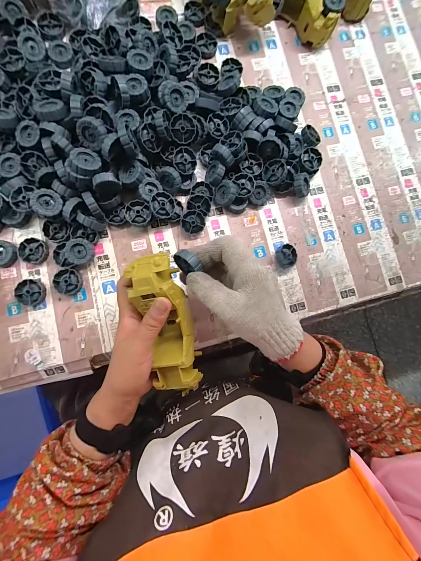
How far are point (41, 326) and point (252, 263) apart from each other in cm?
32.6

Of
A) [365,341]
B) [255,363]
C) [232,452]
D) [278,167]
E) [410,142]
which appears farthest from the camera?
[365,341]

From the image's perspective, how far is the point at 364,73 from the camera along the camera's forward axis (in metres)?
0.462

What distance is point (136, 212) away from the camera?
1.180 feet

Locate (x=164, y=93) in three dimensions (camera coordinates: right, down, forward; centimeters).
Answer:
(-6.8, -27.9, 35.1)

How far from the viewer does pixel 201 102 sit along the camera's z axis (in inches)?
14.83

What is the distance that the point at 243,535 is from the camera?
18.4 centimetres

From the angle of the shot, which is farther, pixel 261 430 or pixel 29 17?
pixel 29 17

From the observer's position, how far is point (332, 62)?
45.6 centimetres

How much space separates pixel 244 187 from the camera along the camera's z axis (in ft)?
1.255

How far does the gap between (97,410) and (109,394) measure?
25 mm

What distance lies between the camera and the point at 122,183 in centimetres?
34.7

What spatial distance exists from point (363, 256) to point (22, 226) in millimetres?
566

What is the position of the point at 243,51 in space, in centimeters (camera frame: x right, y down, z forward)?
(6.1, -42.5, 43.8)

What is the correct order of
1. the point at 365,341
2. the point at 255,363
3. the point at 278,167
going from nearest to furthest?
the point at 255,363 → the point at 278,167 → the point at 365,341

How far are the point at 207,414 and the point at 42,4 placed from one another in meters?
0.686

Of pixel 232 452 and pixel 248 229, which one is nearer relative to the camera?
pixel 232 452

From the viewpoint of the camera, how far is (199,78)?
401 millimetres

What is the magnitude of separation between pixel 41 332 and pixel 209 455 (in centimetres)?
29.2

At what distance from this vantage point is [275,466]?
0.225 m

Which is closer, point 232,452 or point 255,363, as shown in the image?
point 232,452

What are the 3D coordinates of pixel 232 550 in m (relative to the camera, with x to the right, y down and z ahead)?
(0.016, 0.205, 0.179)

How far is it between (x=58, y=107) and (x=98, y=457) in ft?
1.467
